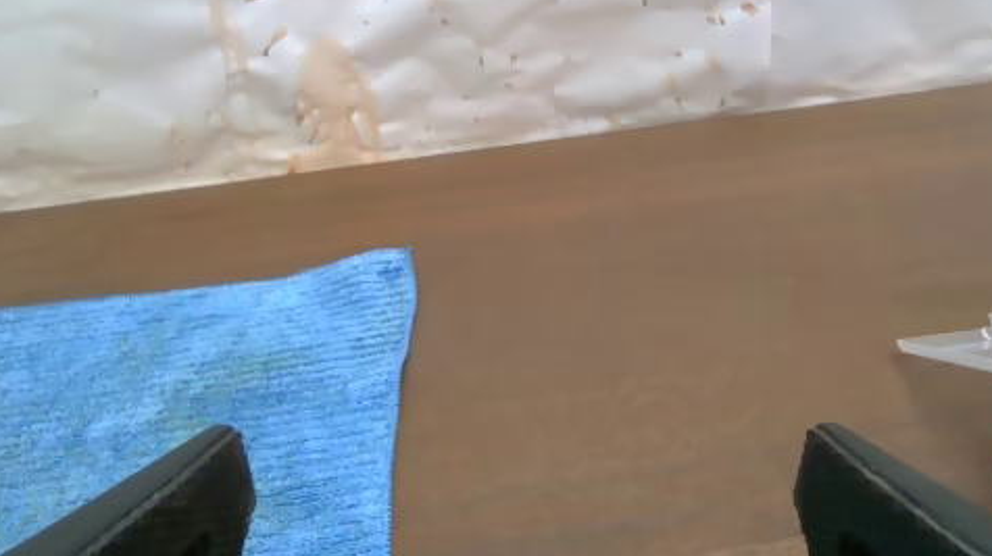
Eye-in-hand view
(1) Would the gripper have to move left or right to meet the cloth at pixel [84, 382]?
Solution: left
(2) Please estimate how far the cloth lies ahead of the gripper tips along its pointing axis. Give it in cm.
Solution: 20.9
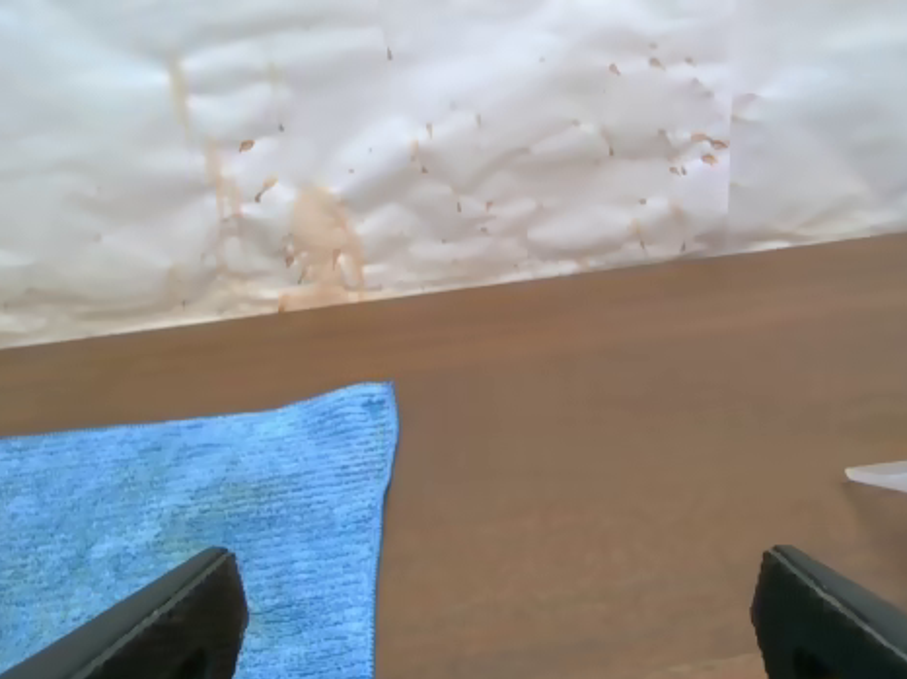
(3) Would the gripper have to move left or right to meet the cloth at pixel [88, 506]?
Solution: left
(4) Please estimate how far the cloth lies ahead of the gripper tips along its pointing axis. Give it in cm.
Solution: 20.9
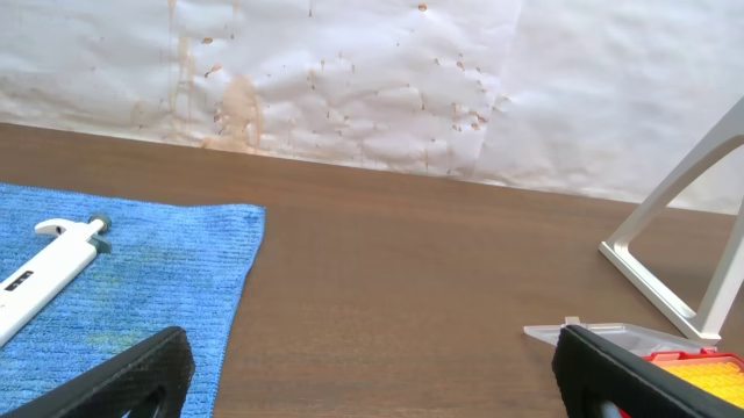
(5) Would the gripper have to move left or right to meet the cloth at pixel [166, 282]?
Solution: left
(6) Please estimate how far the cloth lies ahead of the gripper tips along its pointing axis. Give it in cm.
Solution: 17.7
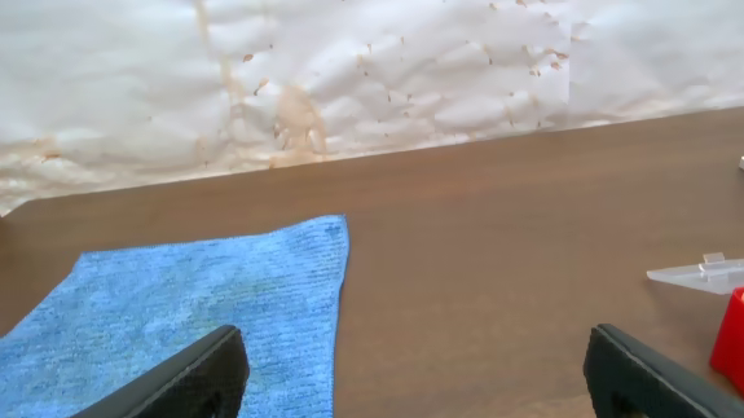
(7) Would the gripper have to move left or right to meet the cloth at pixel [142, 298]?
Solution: left
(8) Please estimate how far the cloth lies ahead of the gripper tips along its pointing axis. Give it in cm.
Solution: 20.9
